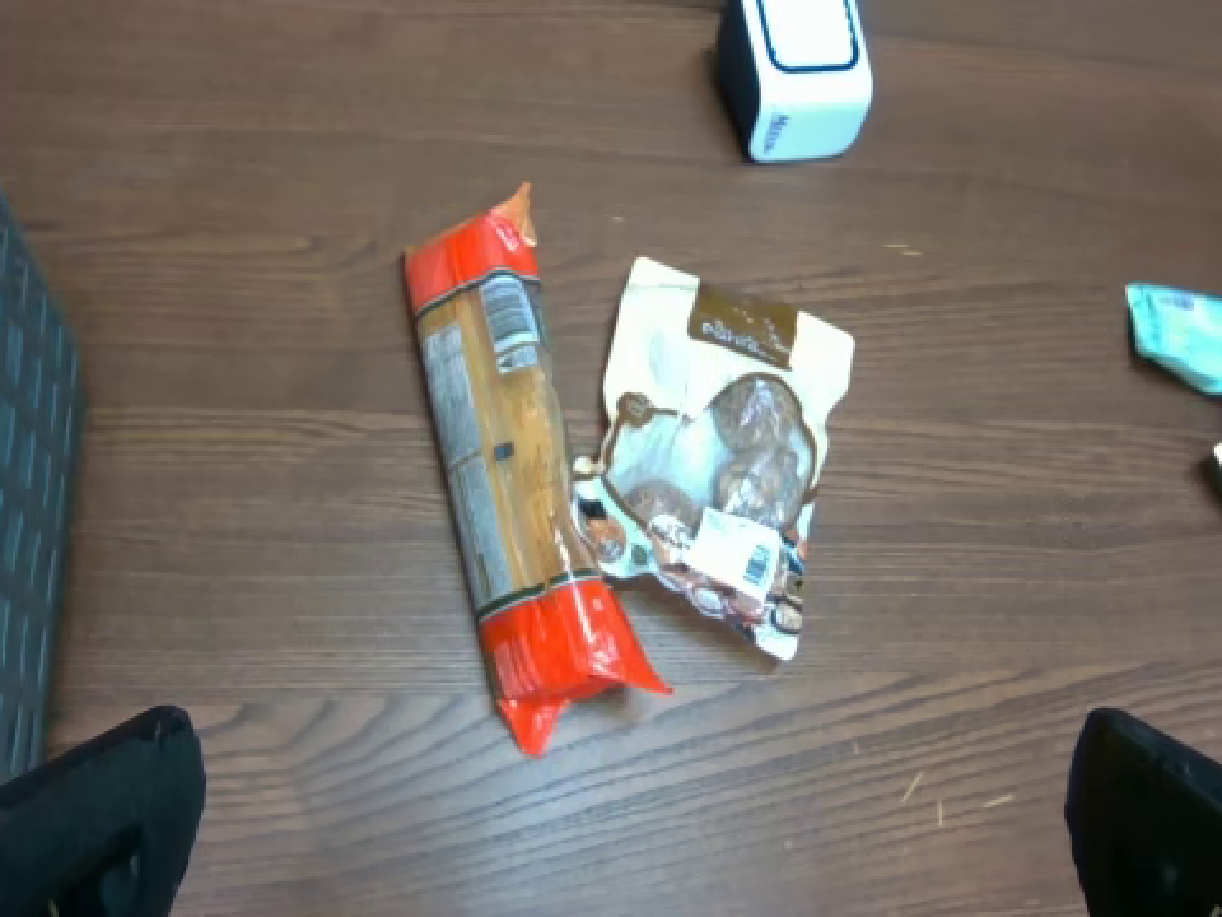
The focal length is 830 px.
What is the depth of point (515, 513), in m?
0.420
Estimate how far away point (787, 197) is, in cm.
60.2
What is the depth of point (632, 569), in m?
0.438
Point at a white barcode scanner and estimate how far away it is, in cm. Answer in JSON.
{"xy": [790, 49], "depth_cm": 56.6}
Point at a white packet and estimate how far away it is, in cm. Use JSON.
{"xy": [729, 365], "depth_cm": 50.3}
